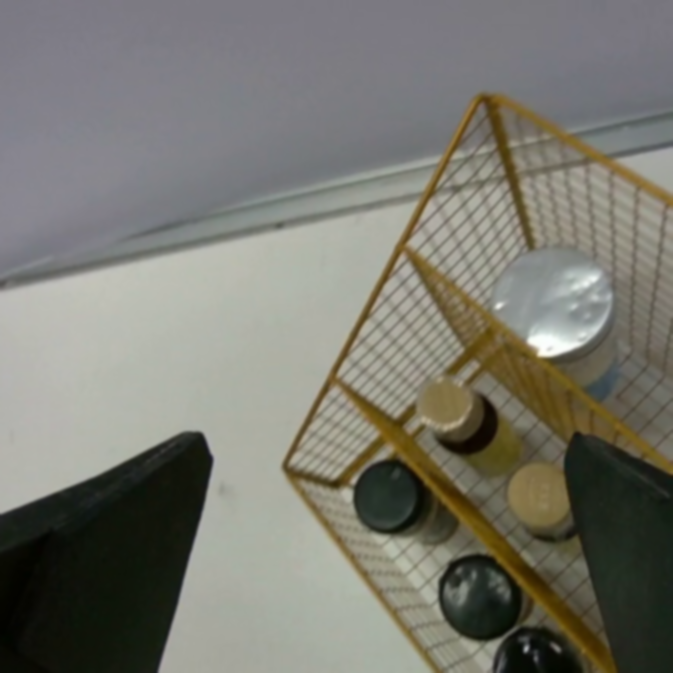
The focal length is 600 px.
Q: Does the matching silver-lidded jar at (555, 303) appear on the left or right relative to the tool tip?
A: Right.
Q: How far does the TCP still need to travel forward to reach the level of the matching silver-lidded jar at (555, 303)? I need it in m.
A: 0.120m.
